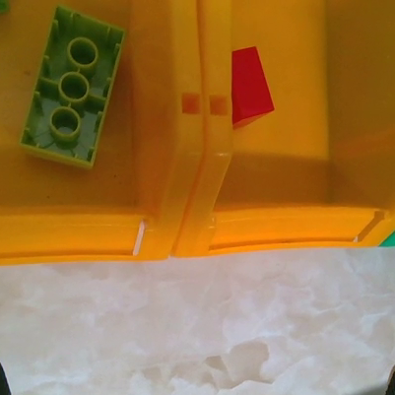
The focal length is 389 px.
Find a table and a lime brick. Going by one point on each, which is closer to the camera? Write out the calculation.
Table: at (178, 335), depth ≈ 21.4 cm
Lime brick: at (72, 87), depth ≈ 17.4 cm
Comparison: 17.4 < 21.4
Answer: lime brick
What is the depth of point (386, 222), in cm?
19.9
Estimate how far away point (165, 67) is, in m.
0.14
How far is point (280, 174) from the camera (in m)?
0.23
